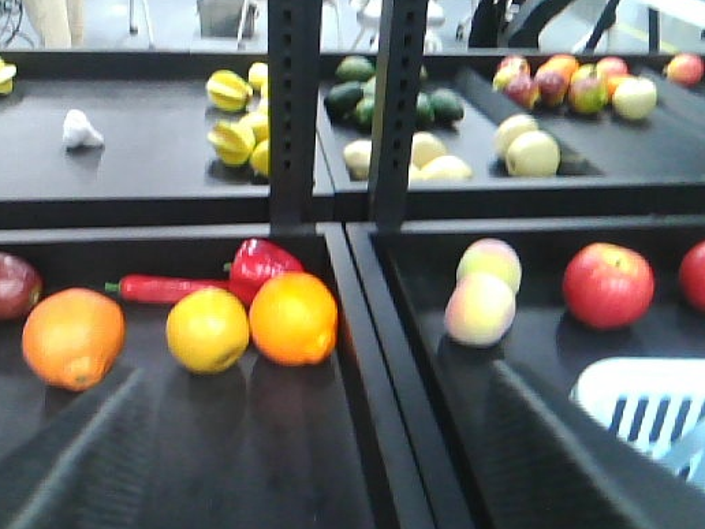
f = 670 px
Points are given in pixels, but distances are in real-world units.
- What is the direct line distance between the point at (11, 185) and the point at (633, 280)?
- roughly 89.7 cm
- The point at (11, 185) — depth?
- roughly 103.8 cm
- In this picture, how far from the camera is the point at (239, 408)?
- roughly 66.8 cm
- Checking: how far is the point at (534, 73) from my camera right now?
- roughly 160.2 cm
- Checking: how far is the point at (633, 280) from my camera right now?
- roughly 77.3 cm
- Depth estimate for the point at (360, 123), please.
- roughly 132.5 cm
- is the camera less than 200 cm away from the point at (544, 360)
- yep
